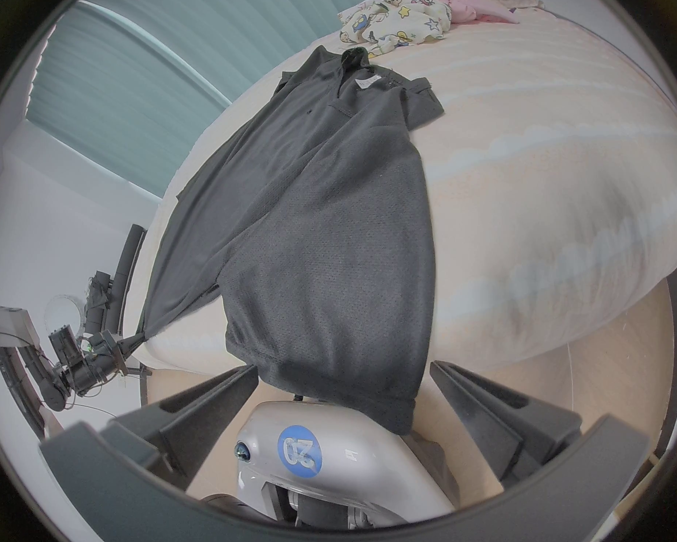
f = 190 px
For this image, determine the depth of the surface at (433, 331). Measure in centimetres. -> 8.3
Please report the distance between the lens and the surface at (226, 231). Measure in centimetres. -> 19.2
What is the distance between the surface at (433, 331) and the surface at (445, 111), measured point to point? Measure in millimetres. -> 160
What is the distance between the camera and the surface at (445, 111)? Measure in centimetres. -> 10.8
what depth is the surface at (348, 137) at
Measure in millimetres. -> 126
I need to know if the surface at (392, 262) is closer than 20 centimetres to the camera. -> yes
